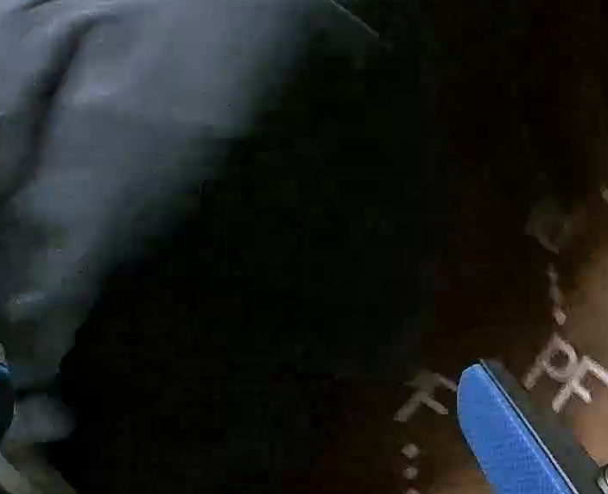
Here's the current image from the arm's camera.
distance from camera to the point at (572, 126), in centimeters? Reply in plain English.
The distance between the lens and the point at (572, 126) is 20.4 centimeters.
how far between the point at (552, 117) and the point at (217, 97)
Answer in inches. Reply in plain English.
The actual distance between the point at (552, 117) and the point at (217, 97) is close to 6.0 inches.
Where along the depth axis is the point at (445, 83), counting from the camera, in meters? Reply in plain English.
The camera sees the point at (445, 83) at a depth of 0.176 meters.
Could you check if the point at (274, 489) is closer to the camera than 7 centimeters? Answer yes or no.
no
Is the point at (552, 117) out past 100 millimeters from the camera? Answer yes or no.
yes
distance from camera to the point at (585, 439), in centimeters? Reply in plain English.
Relative to the camera, the point at (585, 439) sits at a depth of 17.5 centimeters.
